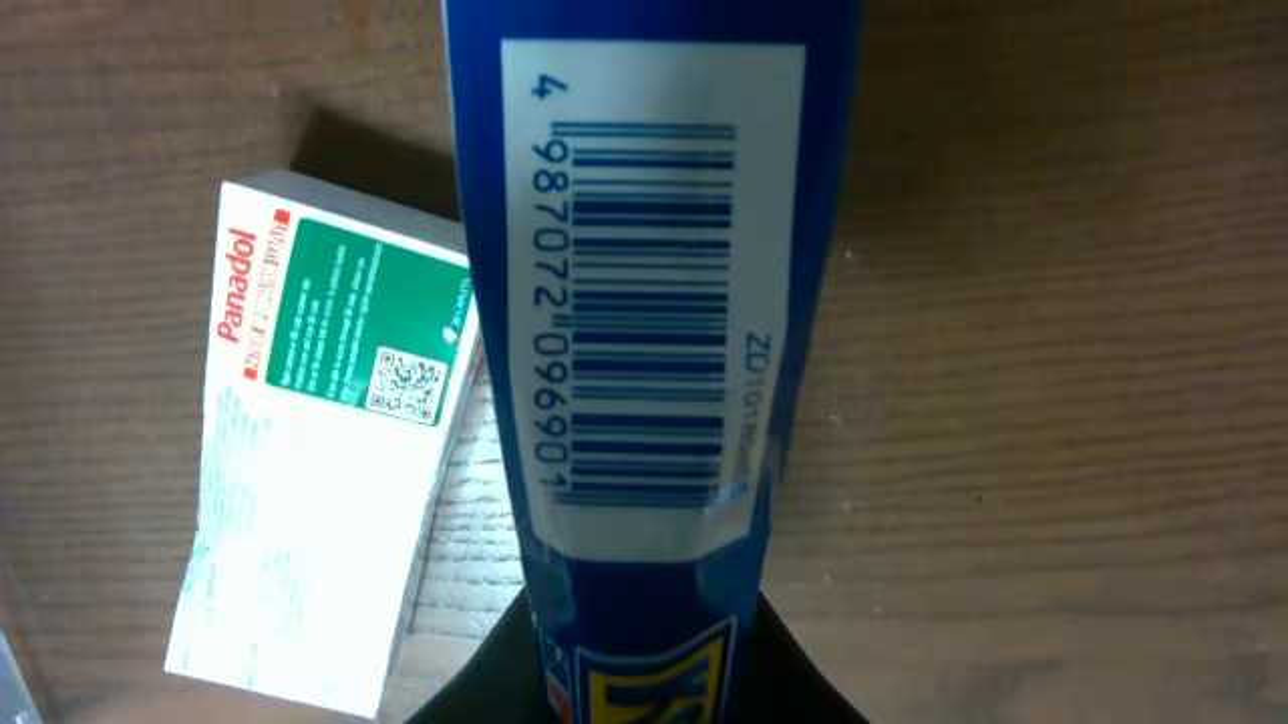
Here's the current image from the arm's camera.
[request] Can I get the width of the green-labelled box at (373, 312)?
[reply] 3.3cm
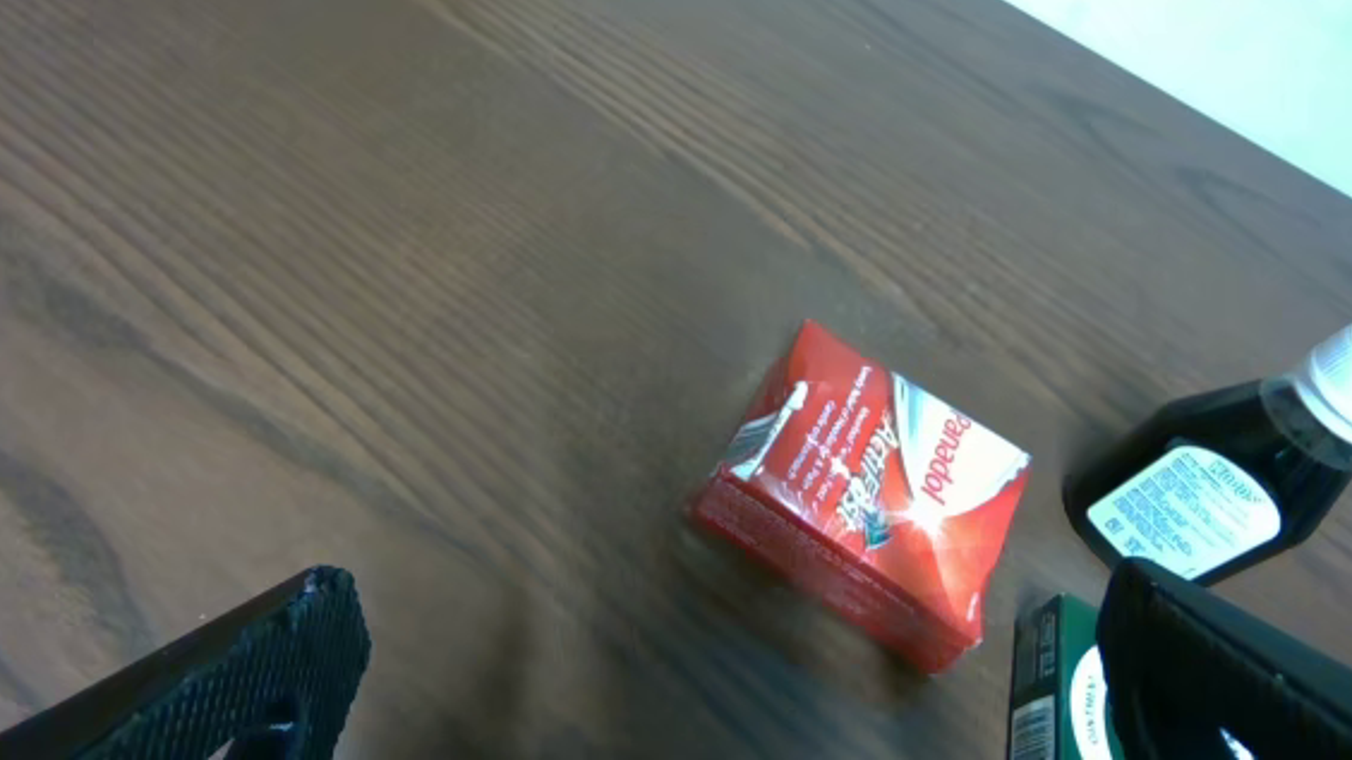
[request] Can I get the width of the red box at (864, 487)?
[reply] 8.1cm
